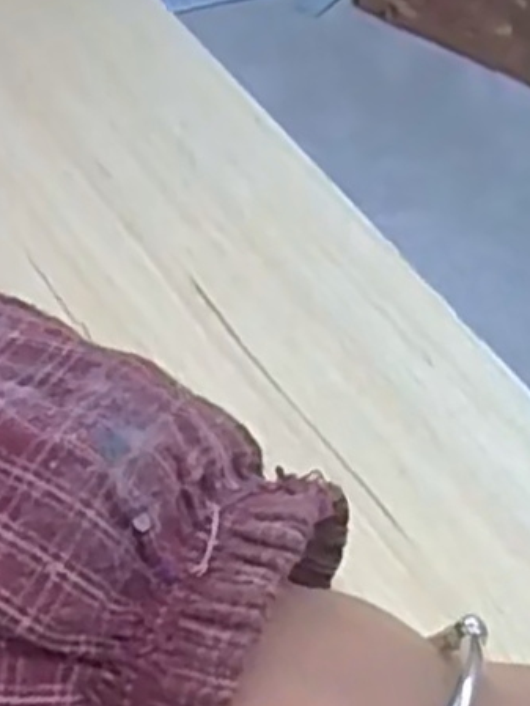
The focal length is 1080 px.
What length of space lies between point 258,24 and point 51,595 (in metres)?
0.468

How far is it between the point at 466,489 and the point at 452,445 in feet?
0.038

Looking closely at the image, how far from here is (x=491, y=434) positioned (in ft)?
0.846

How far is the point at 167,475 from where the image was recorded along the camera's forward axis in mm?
178

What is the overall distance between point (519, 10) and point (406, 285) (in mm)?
302

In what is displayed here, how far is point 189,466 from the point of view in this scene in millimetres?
183

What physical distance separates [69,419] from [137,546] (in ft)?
0.077

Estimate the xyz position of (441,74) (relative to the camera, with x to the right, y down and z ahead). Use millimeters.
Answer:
(90, -142, 548)

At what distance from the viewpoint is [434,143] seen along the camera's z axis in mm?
527

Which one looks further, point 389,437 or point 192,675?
point 389,437

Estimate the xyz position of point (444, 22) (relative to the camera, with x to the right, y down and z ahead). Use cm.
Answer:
(9.3, -17.1, 55.6)

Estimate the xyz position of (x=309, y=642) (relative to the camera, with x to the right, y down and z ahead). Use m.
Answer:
(0.008, 0.050, 0.187)

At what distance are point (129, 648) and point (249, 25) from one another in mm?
463

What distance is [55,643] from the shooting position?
16.3cm

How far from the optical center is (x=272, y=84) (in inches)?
21.74

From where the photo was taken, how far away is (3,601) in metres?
0.159

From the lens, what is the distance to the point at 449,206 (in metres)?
0.508

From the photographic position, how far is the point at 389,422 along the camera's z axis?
260 millimetres

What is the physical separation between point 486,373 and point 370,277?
0.127ft
